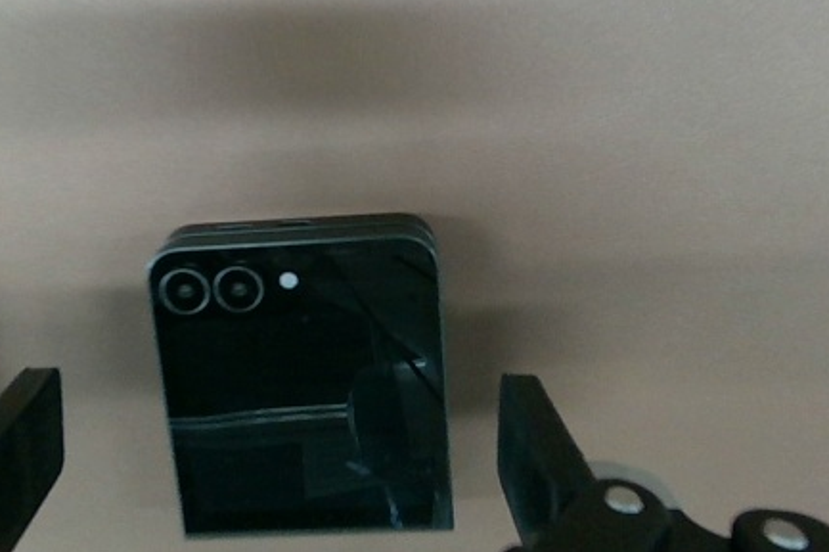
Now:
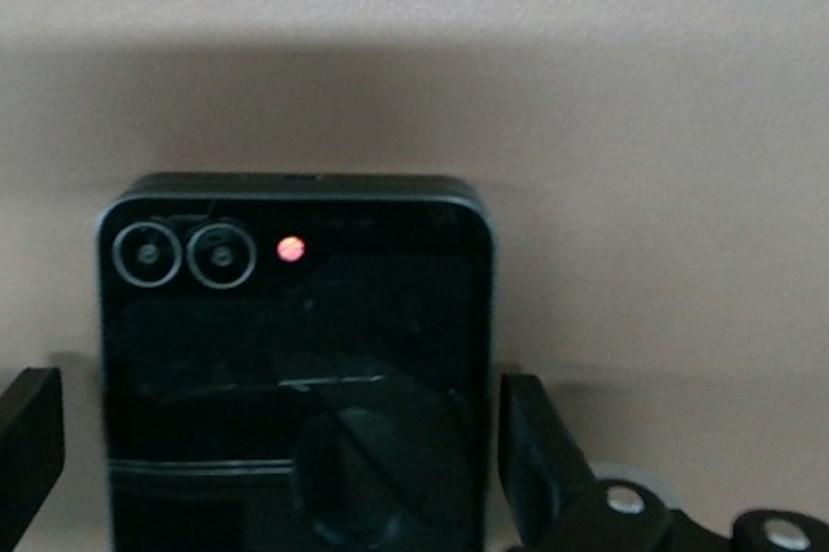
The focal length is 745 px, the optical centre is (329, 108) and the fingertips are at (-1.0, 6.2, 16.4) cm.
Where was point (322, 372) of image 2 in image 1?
[320, 361]
